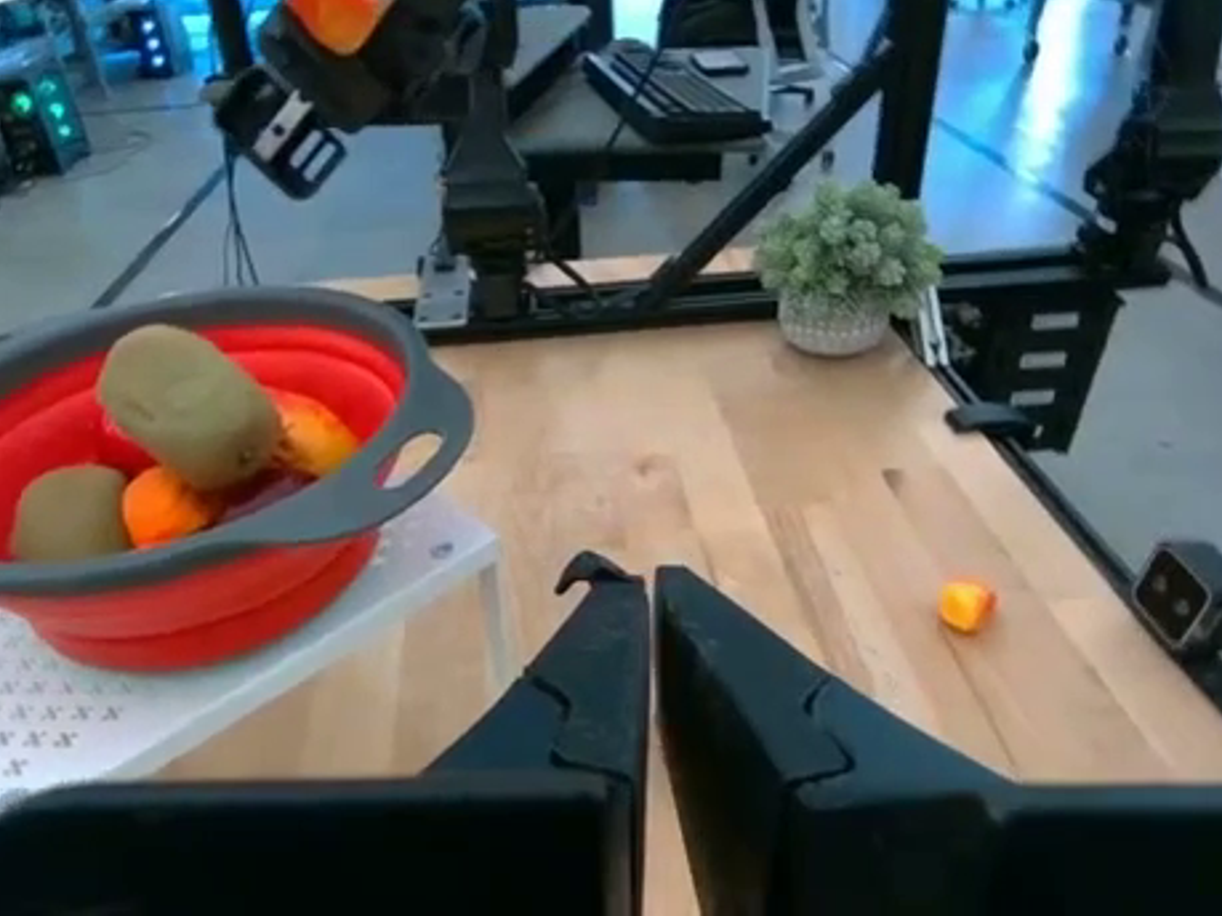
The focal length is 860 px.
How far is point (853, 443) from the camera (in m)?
0.643
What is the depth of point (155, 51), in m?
5.414
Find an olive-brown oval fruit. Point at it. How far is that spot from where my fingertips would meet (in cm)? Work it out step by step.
Where the fingertips would meet: pixel (640, 595), depth ~ 11.0 cm
Olive-brown oval fruit: pixel (185, 400), depth ~ 29.7 cm
Forward = object depth - fingertip depth = 29.7 - 11.0 = 18.7 cm
Right of the fingertips ~ -14.0 cm
Down from the fingertips ~ -3.4 cm
Total distance = sqrt(forward**2 + right**2 + down**2) = sqrt(18.7**2 + (-14.0)**2 + (-3.4)**2) = 23.6 cm
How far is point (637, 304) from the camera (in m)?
0.810
